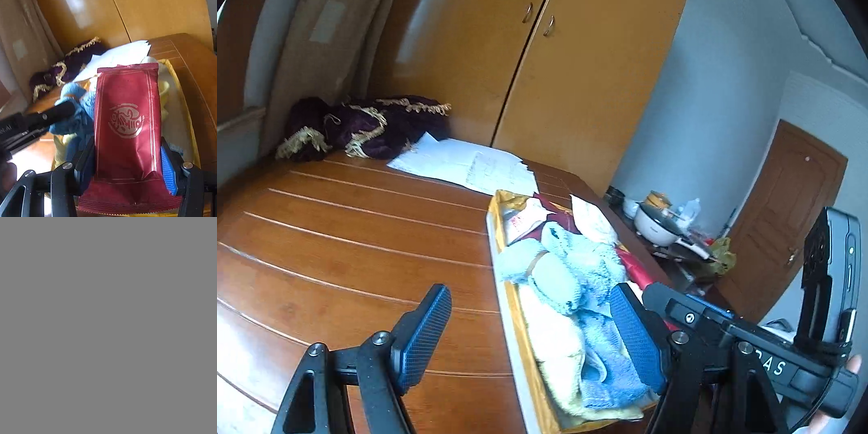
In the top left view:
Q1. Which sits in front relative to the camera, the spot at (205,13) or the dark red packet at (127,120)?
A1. The dark red packet at (127,120)

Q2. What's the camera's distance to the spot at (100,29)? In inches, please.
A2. 24.3 in

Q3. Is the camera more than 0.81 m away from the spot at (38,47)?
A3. No

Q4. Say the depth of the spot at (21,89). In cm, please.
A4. 55.9 cm

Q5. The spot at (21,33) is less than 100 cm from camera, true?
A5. Yes

